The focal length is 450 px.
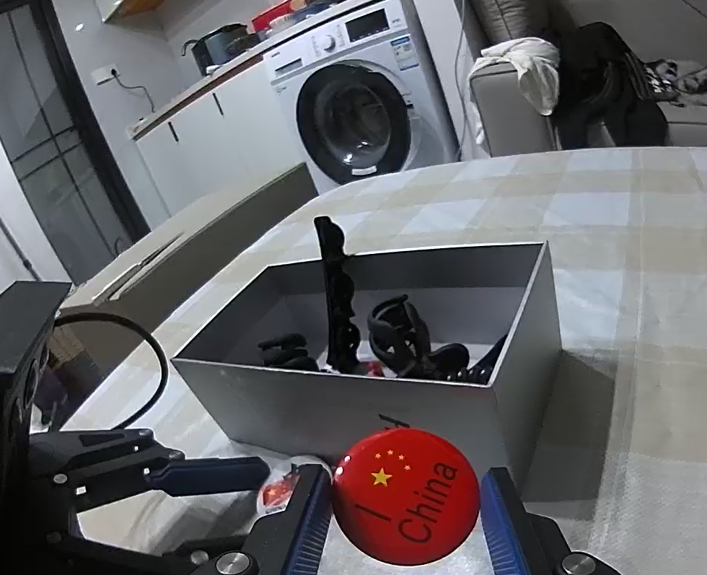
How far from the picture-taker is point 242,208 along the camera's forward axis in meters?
0.681

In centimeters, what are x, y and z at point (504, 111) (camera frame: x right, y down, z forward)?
(37.2, -47.0, 104.5)

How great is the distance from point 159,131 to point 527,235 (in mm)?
2305

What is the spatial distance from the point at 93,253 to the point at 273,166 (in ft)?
3.759

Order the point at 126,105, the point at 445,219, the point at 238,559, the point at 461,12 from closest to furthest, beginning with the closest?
the point at 238,559, the point at 445,219, the point at 461,12, the point at 126,105

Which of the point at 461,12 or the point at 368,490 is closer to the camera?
the point at 368,490

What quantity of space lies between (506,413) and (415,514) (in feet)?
0.161

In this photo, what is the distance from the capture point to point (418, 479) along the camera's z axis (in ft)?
0.372

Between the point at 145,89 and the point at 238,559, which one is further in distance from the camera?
the point at 145,89

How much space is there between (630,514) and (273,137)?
1898 millimetres

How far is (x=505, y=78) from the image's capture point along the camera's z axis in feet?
3.247

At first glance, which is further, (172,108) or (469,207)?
(172,108)

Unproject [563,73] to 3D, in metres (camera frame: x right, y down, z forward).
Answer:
(0.527, -0.598, 0.997)

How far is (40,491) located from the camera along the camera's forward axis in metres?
0.142

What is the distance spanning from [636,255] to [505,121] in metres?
0.918

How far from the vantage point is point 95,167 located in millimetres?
2128

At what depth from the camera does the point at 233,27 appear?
5.835 feet

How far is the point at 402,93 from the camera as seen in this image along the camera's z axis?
1342 millimetres

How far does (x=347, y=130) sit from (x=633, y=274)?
1462 mm

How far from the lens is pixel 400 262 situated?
0.239m

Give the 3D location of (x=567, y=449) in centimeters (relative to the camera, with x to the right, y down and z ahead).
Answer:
(8.9, 6.6, 16.2)

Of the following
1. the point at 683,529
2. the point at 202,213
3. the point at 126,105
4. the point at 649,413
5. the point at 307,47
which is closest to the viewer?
the point at 683,529

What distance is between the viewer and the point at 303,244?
52.0cm
